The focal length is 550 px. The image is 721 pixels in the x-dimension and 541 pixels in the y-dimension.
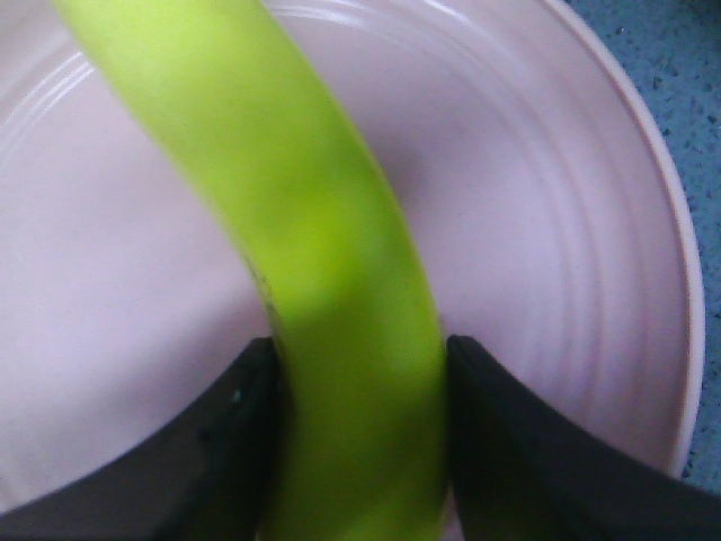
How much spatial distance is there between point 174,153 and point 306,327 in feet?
0.14

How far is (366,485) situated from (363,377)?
1.9 cm

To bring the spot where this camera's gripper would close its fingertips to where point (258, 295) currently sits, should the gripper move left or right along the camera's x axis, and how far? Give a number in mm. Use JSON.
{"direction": "left", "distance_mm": 26}

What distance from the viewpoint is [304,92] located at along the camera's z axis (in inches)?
4.38

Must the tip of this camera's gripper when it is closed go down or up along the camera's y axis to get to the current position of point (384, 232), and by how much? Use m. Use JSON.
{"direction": "up", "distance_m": 0.036}

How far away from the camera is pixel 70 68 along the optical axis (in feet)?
0.50

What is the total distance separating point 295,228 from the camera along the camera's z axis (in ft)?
0.33

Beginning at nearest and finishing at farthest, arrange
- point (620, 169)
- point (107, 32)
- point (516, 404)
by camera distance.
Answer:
point (516, 404) → point (107, 32) → point (620, 169)

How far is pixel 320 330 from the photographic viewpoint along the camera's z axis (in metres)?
0.10

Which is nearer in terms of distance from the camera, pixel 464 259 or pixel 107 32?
pixel 107 32

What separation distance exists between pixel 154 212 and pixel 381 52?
0.242 feet

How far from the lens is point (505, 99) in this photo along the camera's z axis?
0.14 m

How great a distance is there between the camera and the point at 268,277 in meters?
0.10

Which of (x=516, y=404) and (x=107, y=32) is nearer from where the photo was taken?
(x=516, y=404)

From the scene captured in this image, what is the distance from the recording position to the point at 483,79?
145 mm

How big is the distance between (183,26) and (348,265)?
55 millimetres

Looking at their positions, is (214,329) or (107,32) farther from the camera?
(214,329)

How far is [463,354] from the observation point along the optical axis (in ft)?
0.34

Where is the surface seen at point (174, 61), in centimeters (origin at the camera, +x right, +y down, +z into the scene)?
(-3.5, -3.5, 10.5)

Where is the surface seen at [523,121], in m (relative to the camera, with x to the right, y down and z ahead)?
(0.042, -0.033, 0.144)

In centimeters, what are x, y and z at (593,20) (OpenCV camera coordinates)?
(6.5, -6.4, 15.8)

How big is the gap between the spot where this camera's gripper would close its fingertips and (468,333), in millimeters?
40

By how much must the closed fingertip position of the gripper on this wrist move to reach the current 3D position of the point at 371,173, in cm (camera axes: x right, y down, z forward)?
(0.3, -4.9, 0.5)

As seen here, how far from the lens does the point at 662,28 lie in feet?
0.52

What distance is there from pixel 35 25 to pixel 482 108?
0.397ft

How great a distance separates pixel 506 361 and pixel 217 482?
92mm

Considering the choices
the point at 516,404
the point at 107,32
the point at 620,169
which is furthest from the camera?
the point at 620,169
